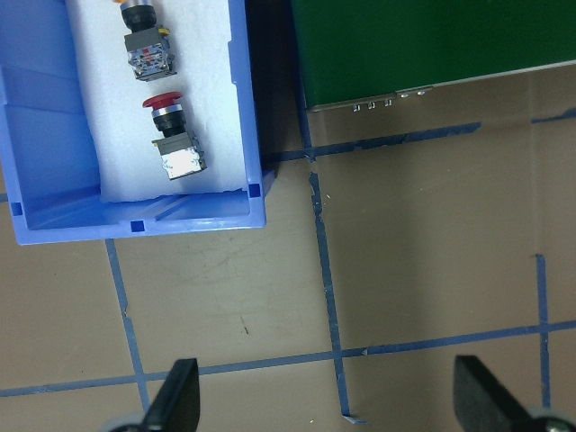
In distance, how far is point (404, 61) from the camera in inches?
14.26

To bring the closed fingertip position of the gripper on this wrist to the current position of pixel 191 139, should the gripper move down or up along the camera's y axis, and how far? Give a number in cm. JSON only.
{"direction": "up", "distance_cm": 13.3}

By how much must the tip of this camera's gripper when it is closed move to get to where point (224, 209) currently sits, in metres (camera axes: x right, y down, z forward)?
(-0.069, -0.065, 0.198)

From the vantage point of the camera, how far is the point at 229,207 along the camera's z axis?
36.1 centimetres

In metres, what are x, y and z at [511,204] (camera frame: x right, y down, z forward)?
(0.242, -0.014, 0.456)

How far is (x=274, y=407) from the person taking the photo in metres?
0.51

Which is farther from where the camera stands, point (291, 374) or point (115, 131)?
point (291, 374)

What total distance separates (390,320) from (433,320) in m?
0.05

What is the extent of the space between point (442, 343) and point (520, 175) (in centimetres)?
20.8

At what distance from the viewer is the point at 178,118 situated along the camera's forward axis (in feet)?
1.31

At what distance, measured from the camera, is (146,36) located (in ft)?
1.24

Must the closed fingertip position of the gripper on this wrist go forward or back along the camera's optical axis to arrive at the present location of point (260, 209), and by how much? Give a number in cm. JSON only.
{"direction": "forward", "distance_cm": 16.1}

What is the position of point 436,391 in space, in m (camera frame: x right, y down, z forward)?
(0.176, 0.209, 0.500)

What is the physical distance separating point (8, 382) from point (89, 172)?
0.30 meters

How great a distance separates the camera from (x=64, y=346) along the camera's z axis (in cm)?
50.2

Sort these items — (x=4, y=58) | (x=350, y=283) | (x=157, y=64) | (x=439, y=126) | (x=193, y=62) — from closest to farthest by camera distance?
(x=4, y=58) → (x=157, y=64) → (x=193, y=62) → (x=439, y=126) → (x=350, y=283)

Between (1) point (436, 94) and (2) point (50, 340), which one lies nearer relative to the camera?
(1) point (436, 94)

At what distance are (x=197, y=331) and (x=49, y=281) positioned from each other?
0.599 ft

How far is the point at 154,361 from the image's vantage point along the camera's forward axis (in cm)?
50.3

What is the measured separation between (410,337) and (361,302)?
2.84 inches

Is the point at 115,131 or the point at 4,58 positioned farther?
the point at 115,131

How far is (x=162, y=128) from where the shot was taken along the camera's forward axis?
39.8cm

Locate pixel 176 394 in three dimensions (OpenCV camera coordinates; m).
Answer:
(-0.033, 0.051, 0.121)

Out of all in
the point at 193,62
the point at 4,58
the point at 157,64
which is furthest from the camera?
the point at 193,62

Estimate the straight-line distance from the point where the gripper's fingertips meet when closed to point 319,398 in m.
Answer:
0.38

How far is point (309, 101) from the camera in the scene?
0.38 m

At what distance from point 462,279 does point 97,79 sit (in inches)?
17.44
